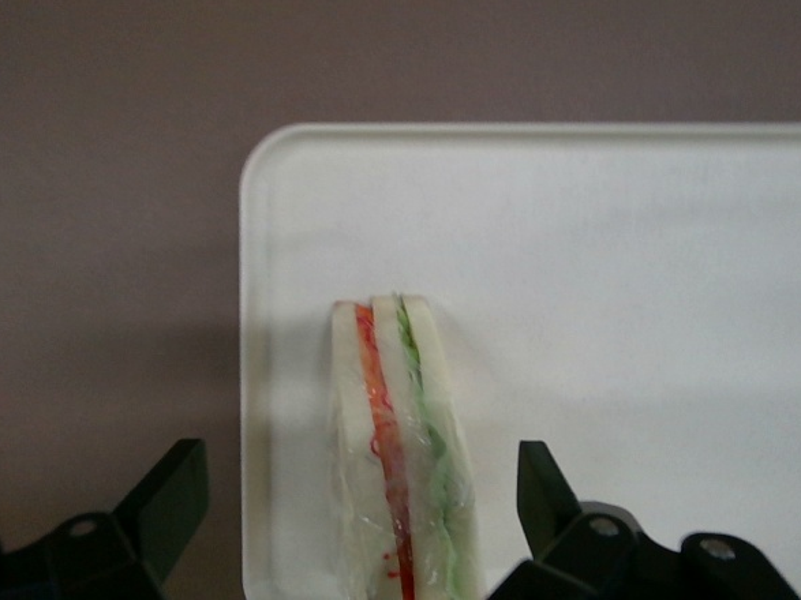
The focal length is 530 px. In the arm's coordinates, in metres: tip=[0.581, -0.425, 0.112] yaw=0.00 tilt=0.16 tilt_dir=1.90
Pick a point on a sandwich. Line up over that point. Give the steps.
Sandwich: at (400, 467)
Spot straight below the gripper: (378, 418)
Offset right in the image ≈ 0.009 m
Offset up in the image ≈ -0.015 m
Image right, in the arm's axes = (cos(yaw), sin(yaw)) = (cos(0.00), sin(0.00)) = (1.000, 0.000)
Image up, in the arm's axes = (-sin(yaw), cos(yaw)) = (0.000, 1.000)
Move = offset right × image right + offset up × image up = 0.009 × (1.000, 0.000) + (-0.015) × (0.000, 1.000) = (0.009, -0.015) m
New position = tip + move = (0.581, -0.425) + (0.009, -0.015) = (0.590, -0.440) m
Distance to move = √(0.009² + (-0.015)²) = 0.017 m
Already lined up (within 0.02 m)? 0.017 < 0.02, so yes
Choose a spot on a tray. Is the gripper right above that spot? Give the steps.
Tray: at (631, 282)
Spot straight below the gripper: (378, 418)
Offset right in the image ≈ 0.119 m
Offset up in the image ≈ 0.049 m
Image right, in the arm's axes = (cos(yaw), sin(yaw)) = (cos(0.00), sin(0.00)) = (1.000, 0.000)
Image up, in the arm's axes = (-sin(yaw), cos(yaw)) = (0.000, 1.000)
Move = offset right × image right + offset up × image up = 0.119 × (1.000, 0.000) + 0.049 × (0.000, 1.000) = (0.119, 0.049) m
New position = tip + move = (0.581, -0.425) + (0.119, 0.049) = (0.700, -0.376) m
Distance to move = √(0.119² + 0.049²) = 0.129 m
Lined up (within 0.02 m)? 0.129 ≥ 0.02, so no
